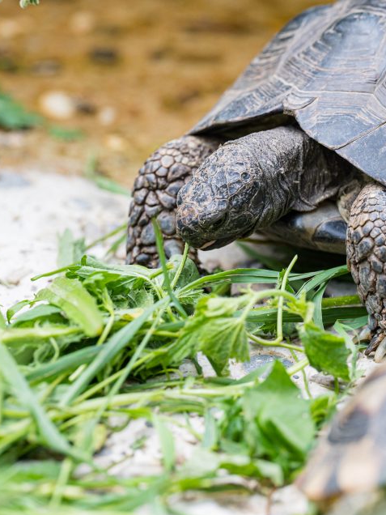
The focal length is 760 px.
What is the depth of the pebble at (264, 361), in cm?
271.9
